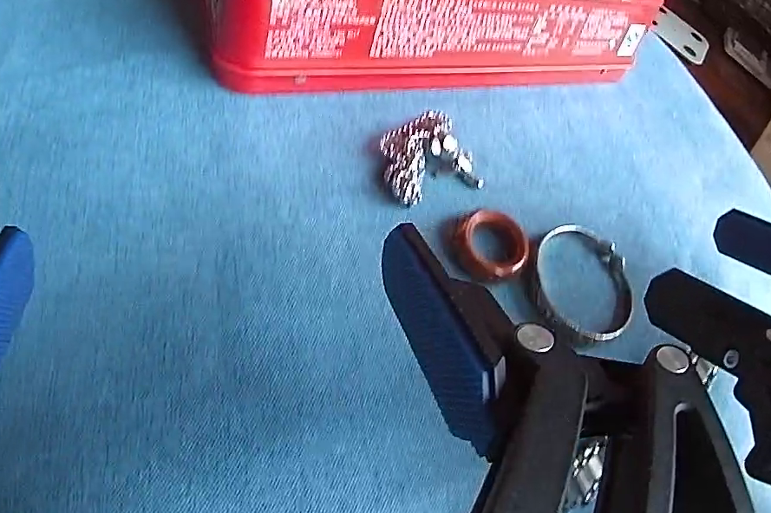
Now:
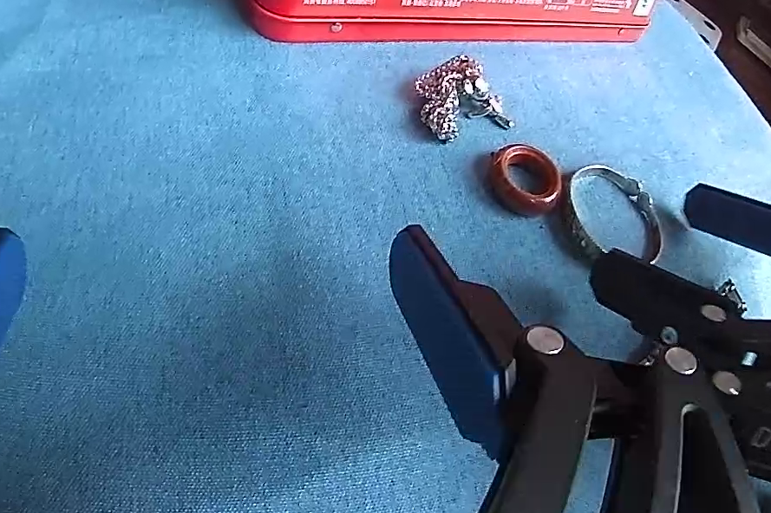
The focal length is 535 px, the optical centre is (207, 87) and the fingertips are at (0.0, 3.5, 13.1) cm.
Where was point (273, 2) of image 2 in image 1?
[234, 54]
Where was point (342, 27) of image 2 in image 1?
[306, 79]
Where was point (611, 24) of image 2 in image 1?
[593, 66]
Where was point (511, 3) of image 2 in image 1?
[486, 51]
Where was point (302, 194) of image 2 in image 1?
[254, 267]
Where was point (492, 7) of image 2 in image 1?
[466, 55]
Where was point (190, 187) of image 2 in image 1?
[140, 256]
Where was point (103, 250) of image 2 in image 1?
[53, 320]
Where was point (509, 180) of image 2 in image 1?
[473, 249]
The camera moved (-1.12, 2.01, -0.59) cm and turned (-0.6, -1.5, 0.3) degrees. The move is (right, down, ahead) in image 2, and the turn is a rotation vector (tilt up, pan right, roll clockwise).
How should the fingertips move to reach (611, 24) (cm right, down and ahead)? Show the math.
In image 1: (593, 66)
Lens distortion: too large to triangulate
Estimated depth ≈ 23.2 cm
Right of the camera ≈ 22.4 cm
Down from the camera ≈ -3.5 cm
Offset = (right, down, depth) - fingertips = (22.4, -3.5, 23.2) - (0.0, 3.5, 13.1) = (22.4, -7.0, 10.1) cm
Is that point where the fingertips would close? no
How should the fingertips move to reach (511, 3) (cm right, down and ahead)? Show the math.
In image 1: (486, 51)
Lens distortion: too large to triangulate
Estimated depth ≈ 21.8 cm
Right of the camera ≈ 14.2 cm
Down from the camera ≈ -3.9 cm
Offset = (right, down, depth) - fingertips = (14.2, -3.9, 21.8) - (0.0, 3.5, 13.1) = (14.2, -7.4, 8.7) cm
Is that point where the fingertips would close? no
